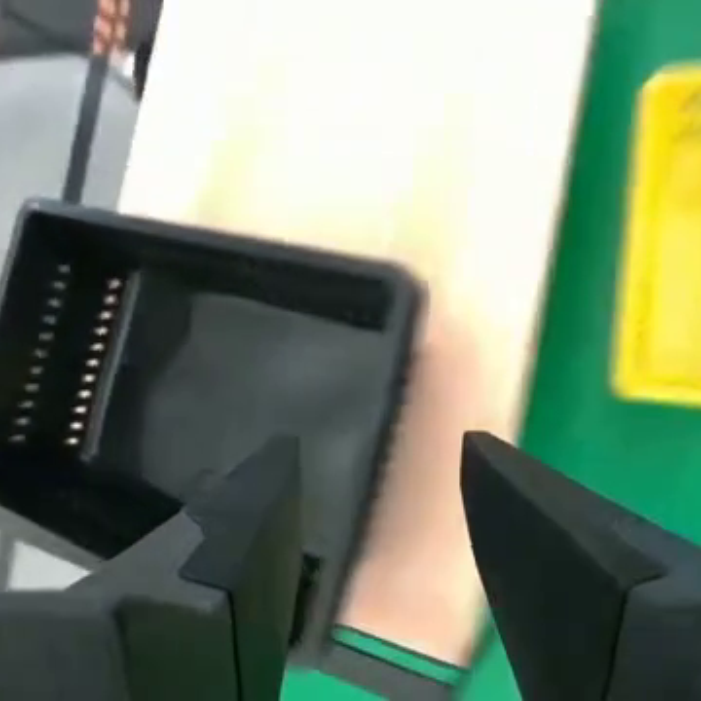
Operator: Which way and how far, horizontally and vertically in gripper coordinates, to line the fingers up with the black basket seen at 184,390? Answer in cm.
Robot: left: 7.4 cm / down: 5.5 cm
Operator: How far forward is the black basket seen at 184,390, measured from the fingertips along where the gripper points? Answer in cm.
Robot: about 16.4 cm
